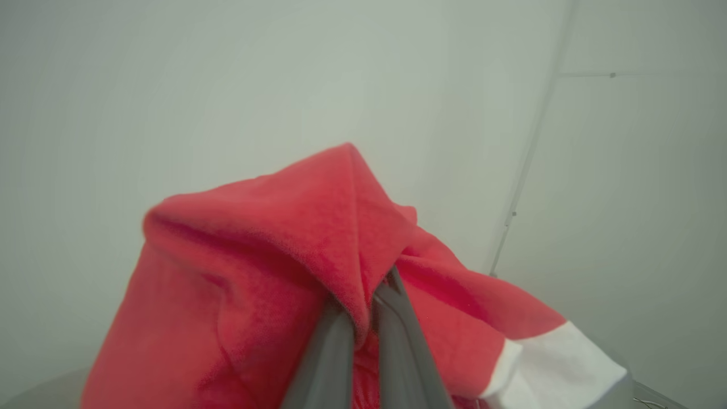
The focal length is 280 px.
> Which is the closer of the two, pixel (547, 196) or pixel (431, 133)?
pixel (431, 133)
> Identify whichever of pixel (660, 18) and pixel (75, 255) lies farther from the camera.
pixel (660, 18)
> Tell me how far into the scene pixel (629, 87) sits, measured from the camera.
894 mm
> Check whether pixel (354, 106) lies at a greater depth than pixel (661, 167).
no
> what is distance between pixel (354, 106) and pixel (431, 133)
274 mm
> I want to know how far pixel (660, 18) is from pixel (629, 87).
210 mm
> How far would I have to move to get from pixel (75, 255) to pixel (547, 196) in a straight line?
1355 mm
